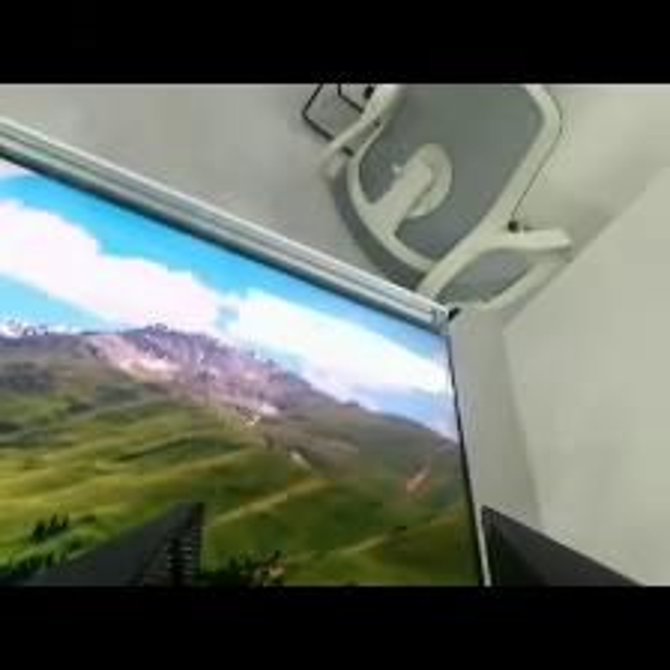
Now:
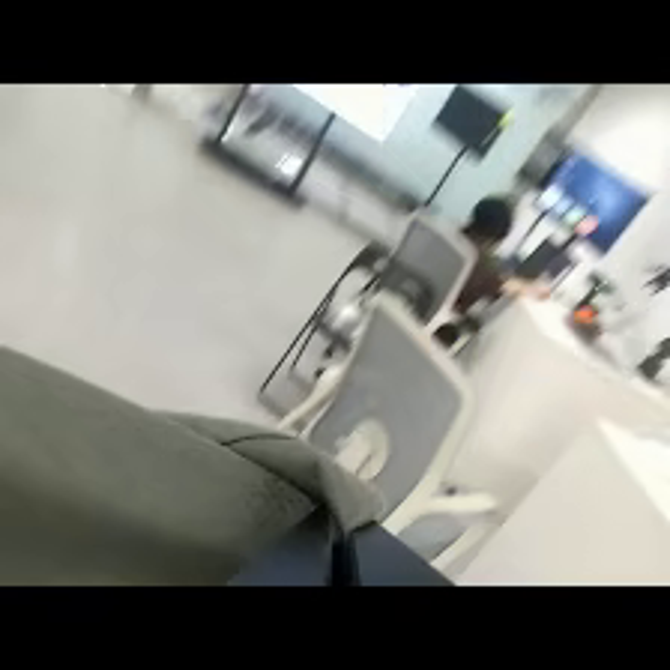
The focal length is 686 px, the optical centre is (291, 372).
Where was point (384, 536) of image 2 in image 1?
on the gripper
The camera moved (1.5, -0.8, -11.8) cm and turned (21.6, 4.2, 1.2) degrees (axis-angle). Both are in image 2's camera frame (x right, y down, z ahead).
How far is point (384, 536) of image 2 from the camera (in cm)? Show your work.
Match in image 1: it moves with the camera, so can't triangulate
Depth by eye ≈ 13.9 cm
